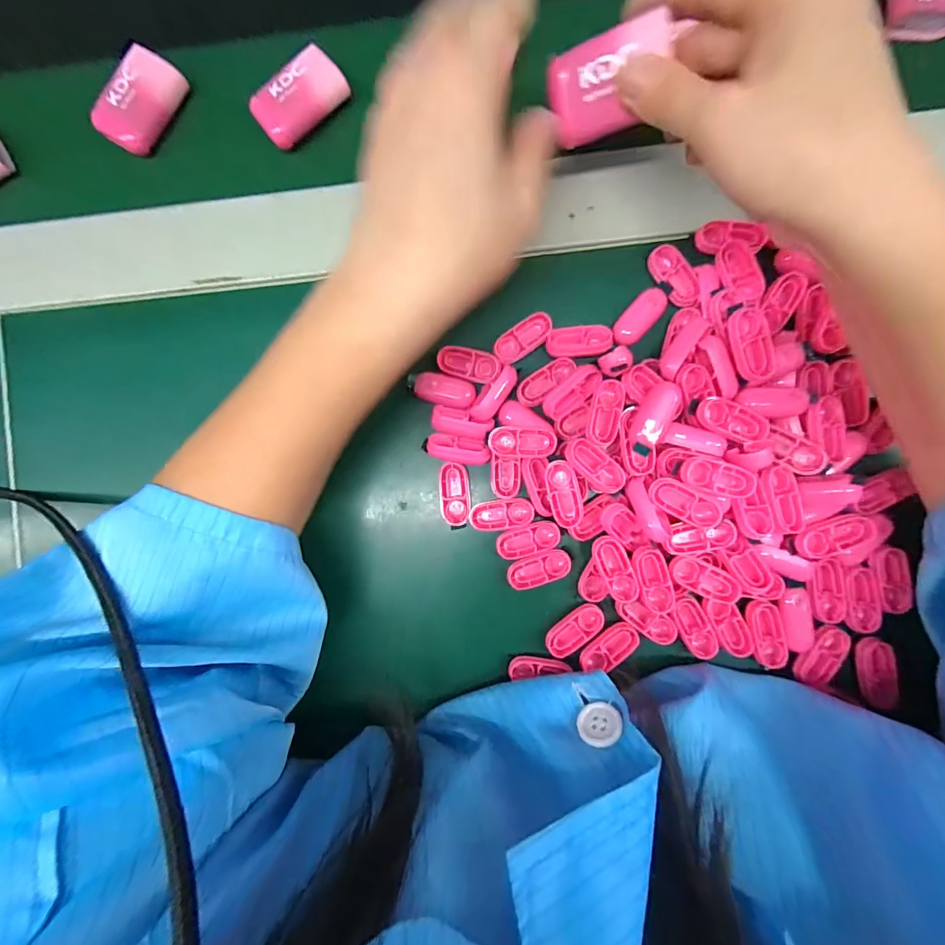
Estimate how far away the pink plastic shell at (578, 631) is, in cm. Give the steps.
Endpoints: (548, 652), (601, 609)
True span ~ 3.6 cm
Span in the image = sqrt((601 - 548)**2 + (652 - 609)**2) = 68 px
Focal length ~ 450 px
Distance = focal length * true span / span in the image = 450 * 3.6 / 68 = 23.8 cm
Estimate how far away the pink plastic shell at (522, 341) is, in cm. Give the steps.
Endpoints: (497, 357), (551, 318)
True span ~ 3.6 cm
Span in the image = sqrt((551 - 497)**2 + (357 - 318)**2) = 67 px
Distance = focal length * true span / span in the image = 450 * 3.6 / 67 = 24.2 cm
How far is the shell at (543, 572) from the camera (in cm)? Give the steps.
Endpoints: (507, 581), (570, 558)
True span ~ 3.6 cm
Span in the image = sqrt((570 - 507)**2 + (581 - 558)**2) = 67 px
Distance = focal length * true span / span in the image = 450 * 3.6 / 67 = 24.2 cm
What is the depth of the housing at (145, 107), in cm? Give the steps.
Endpoints: (166, 59), (112, 143)
True span ~ 5.7 cm
Span in the image = sqrt((166 - 112)**2 + (143 - 59)**2) = 100 px
Distance = focal length * true span / span in the image = 450 * 5.7 / 100 = 25.6 cm
